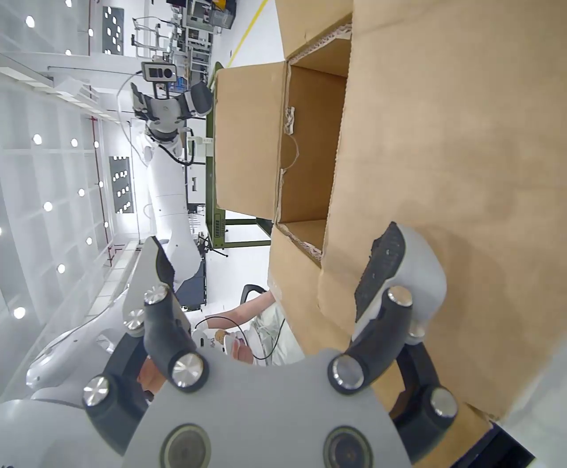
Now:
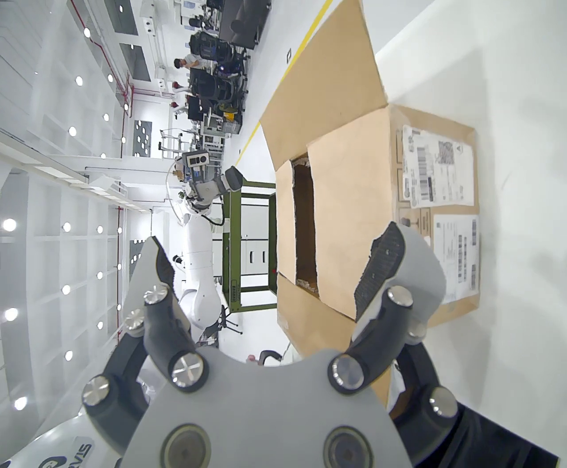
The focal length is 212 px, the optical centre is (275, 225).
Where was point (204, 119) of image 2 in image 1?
[188, 5]
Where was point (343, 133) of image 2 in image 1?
out of view
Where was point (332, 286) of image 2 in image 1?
hidden
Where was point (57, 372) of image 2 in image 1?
[52, 283]
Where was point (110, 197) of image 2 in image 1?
[80, 104]
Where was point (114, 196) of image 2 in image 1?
[85, 103]
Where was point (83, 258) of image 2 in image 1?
[60, 174]
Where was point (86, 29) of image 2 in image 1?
out of view
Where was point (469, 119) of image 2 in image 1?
out of view
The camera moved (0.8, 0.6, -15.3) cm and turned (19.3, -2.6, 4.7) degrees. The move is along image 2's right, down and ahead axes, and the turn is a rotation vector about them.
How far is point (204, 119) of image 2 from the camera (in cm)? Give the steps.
Same point in image 1: (188, 5)
Lens distortion: too large to triangulate
Depth by eye ≈ 408.9 cm
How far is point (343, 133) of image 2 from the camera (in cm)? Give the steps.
Same point in image 1: out of view, so can't triangulate
Depth by eye ≈ 24.9 cm
